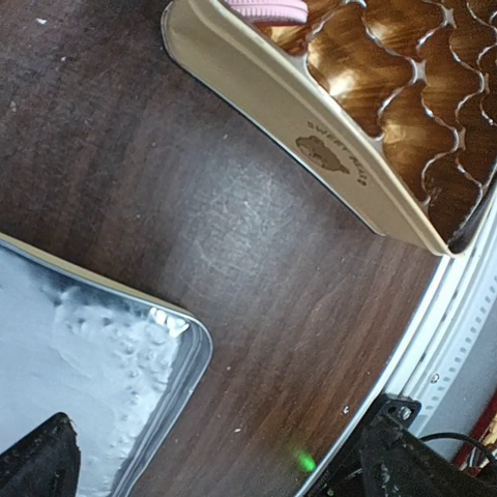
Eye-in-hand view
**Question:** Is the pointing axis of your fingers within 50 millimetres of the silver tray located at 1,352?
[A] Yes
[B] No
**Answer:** [B] No

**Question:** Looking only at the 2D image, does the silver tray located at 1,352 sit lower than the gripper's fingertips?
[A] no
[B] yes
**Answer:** [A] no

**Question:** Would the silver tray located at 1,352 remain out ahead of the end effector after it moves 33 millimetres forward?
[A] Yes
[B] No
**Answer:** [A] Yes

